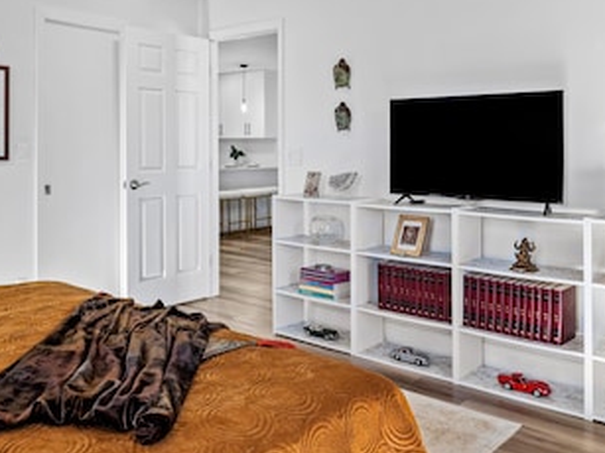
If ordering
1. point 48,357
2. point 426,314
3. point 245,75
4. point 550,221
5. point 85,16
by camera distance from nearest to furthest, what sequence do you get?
point 48,357
point 550,221
point 426,314
point 85,16
point 245,75

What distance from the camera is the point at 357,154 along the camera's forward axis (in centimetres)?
413

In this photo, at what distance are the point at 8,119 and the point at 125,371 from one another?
2.90 meters

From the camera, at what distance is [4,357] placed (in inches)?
74.5

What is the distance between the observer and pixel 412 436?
1821mm

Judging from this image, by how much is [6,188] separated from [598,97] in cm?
349

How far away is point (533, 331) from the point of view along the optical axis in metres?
3.19

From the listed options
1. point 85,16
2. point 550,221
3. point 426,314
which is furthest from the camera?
point 85,16

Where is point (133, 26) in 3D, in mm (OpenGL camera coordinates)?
(-1263, 1493, -4533)

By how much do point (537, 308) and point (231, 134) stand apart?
20.4 feet

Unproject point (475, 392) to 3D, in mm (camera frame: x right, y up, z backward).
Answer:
(892, -847, -3360)

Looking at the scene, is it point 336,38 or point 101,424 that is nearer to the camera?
point 101,424

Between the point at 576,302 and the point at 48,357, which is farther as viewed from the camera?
the point at 576,302

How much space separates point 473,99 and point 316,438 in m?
2.39

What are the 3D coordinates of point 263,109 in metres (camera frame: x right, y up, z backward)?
(-0.55, 1.64, -8.62)

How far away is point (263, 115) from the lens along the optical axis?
8.63 meters

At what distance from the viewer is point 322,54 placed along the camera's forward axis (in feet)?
14.0

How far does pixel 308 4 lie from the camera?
4295 millimetres

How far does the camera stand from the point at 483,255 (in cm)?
363

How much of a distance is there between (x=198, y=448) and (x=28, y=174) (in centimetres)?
326

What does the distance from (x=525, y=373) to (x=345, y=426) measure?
2.21 metres

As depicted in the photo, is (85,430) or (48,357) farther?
(48,357)

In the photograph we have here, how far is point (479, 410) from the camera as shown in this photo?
3134 millimetres
